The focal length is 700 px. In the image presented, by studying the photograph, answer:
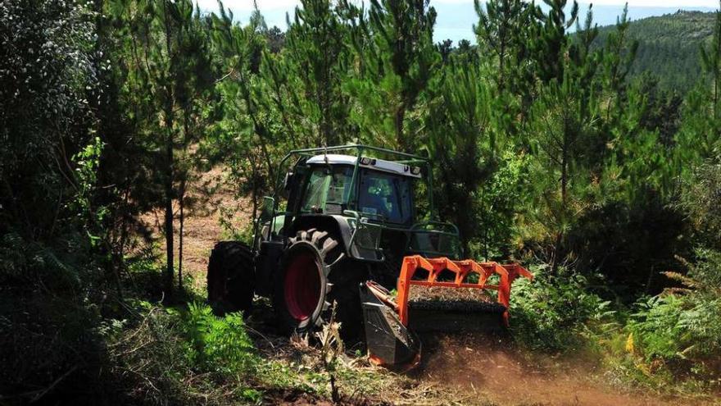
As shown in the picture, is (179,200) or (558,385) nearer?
(558,385)

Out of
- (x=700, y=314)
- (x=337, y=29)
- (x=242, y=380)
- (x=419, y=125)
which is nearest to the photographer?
(x=242, y=380)

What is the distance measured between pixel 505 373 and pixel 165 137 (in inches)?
256

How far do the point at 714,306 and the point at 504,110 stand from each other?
6.96 meters

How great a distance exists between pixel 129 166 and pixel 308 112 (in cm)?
491

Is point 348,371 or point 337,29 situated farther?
point 337,29

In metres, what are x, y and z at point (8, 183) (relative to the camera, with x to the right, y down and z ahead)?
(-2.93, -0.16, 5.86)

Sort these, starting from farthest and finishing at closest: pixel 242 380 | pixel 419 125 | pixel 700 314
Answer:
pixel 419 125, pixel 700 314, pixel 242 380

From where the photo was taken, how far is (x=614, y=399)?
21.3 feet

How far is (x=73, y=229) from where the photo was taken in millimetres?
6145

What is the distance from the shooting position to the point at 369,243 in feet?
25.3

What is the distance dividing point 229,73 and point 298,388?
827 cm

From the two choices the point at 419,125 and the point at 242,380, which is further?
the point at 419,125

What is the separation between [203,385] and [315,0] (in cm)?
1003

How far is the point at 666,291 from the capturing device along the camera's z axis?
27.9ft

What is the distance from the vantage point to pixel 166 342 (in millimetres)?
5527

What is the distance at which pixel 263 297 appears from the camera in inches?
414

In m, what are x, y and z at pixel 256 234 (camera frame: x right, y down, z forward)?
(-1.52, 0.47, 10.27)

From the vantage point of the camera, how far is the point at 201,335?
604 centimetres

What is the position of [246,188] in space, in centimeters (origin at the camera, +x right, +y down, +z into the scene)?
(-250, -32, 1543)

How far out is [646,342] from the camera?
313 inches

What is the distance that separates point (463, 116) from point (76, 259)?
6074mm

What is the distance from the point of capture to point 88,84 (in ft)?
21.4
